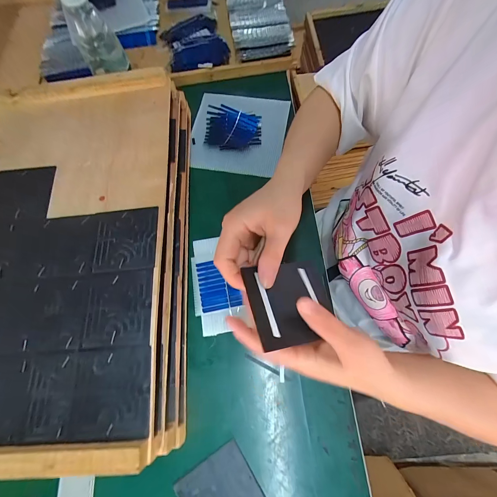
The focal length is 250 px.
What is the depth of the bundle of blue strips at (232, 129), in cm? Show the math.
Endpoints: (206, 126), (261, 126)
Physical span ≈ 9.4 cm
Apparent span = 261 - 206 = 55 px
Distance from the camera = focal length · physical span / apparent span = 250 · 9.4 / 55 = 42.7 cm
